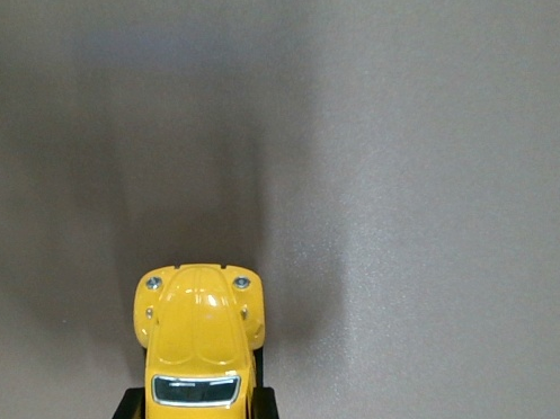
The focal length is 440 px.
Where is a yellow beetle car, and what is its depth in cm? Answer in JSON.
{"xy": [197, 312], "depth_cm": 13.6}
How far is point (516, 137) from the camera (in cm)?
15.6
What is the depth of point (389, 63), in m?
0.154
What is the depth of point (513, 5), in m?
0.149
